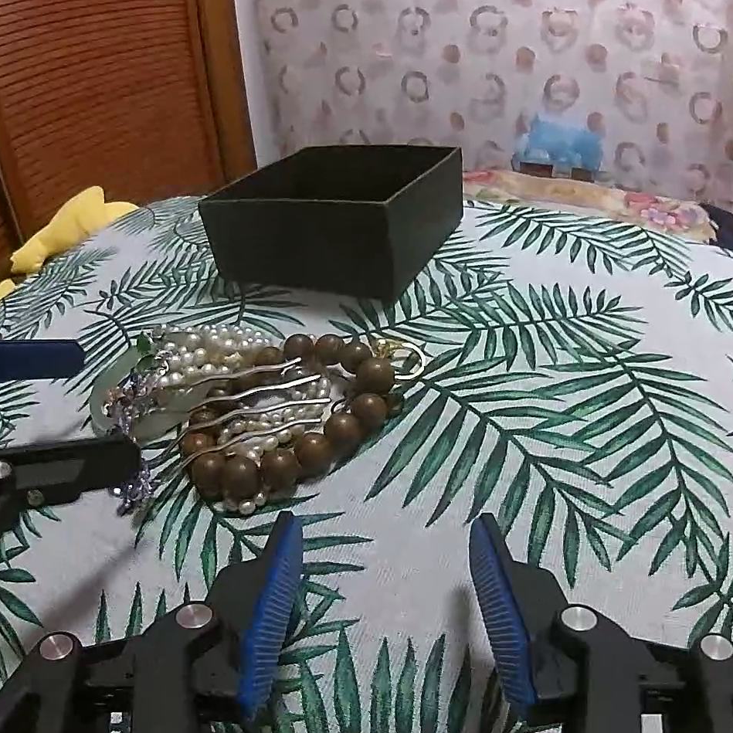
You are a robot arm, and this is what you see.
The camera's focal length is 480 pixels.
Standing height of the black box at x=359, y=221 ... 5.7 centimeters
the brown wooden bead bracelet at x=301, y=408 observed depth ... 19.3 centimeters
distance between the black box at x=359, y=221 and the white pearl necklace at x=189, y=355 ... 10.4 centimeters
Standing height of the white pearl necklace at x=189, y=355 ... 2.1 centimeters
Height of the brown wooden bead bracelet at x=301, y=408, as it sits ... 1.7 centimeters
